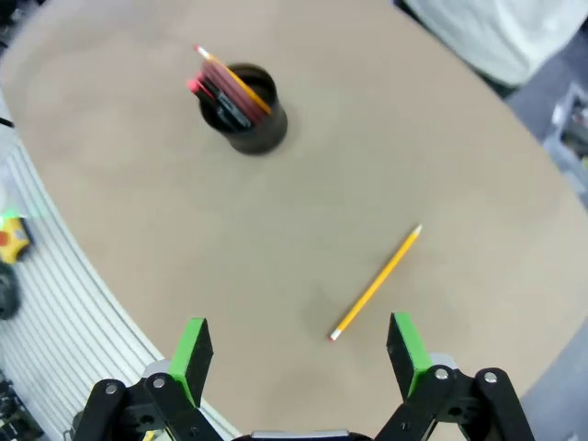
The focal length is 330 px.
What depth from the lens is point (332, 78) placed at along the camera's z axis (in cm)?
41.4

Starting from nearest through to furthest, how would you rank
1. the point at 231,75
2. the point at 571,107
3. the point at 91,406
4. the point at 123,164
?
the point at 91,406 → the point at 231,75 → the point at 123,164 → the point at 571,107

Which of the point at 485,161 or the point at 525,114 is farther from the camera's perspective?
the point at 525,114

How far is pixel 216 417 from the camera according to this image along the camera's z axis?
553 millimetres

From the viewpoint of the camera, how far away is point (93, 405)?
77 mm

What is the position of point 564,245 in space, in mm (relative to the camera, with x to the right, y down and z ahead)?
(396, 25, 374)

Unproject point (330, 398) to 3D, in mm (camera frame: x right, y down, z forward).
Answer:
(47, 225, 402)

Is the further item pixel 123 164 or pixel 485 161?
pixel 123 164

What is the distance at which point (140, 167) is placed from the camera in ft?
1.423

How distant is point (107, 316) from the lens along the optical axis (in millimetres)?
577

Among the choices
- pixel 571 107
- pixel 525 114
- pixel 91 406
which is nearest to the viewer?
pixel 91 406

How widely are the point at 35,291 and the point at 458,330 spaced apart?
33.25 inches

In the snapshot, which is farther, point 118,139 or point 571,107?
point 571,107

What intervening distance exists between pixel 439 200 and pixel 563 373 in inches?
58.37

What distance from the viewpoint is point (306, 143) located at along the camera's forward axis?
0.413 metres

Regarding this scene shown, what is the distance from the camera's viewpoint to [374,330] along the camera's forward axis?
1.307 ft

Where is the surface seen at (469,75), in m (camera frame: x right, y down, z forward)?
(0.248, -0.217, 0.394)

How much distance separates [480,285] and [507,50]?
39.6 cm

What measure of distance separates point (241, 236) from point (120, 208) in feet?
0.615

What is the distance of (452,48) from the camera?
0.511 m

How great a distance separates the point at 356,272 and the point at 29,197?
0.744 metres

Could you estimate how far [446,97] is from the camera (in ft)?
1.304

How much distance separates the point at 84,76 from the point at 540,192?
0.748 meters
